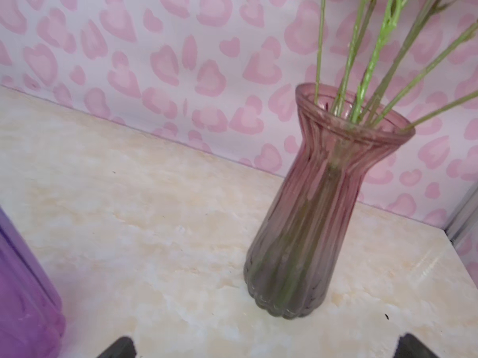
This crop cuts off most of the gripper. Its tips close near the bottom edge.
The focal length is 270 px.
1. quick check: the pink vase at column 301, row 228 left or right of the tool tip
Right
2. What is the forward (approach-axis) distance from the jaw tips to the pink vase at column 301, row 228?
144 millimeters
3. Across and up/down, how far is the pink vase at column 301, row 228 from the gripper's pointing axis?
Right by 37 millimeters and down by 44 millimeters
